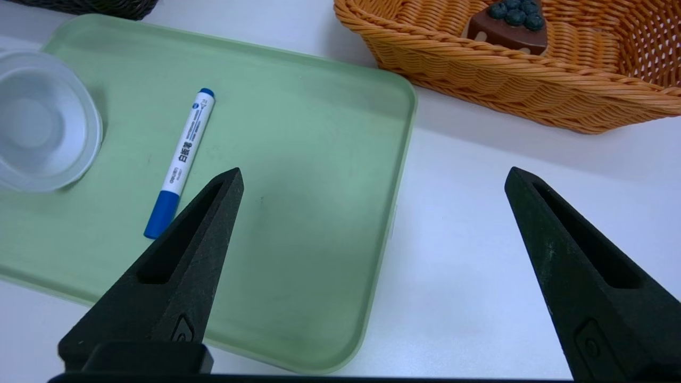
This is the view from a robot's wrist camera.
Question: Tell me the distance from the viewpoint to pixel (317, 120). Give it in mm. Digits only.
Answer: 327

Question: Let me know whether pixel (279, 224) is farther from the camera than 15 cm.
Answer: yes

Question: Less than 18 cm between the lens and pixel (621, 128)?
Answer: no

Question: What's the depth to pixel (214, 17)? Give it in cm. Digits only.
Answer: 39.2

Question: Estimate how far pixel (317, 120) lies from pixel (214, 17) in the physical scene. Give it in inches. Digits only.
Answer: 7.6

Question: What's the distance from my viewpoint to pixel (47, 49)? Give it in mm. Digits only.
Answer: 366

